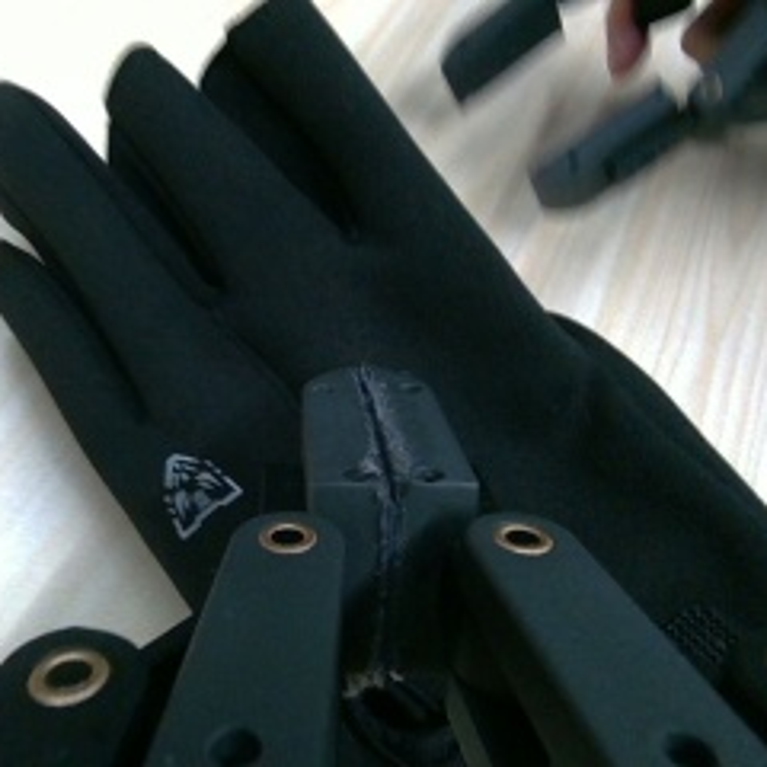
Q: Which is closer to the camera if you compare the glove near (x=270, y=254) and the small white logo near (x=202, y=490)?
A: small white logo
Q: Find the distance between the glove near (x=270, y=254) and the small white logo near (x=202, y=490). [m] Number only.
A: 0.070
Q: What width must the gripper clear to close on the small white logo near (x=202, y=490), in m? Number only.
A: 0.012
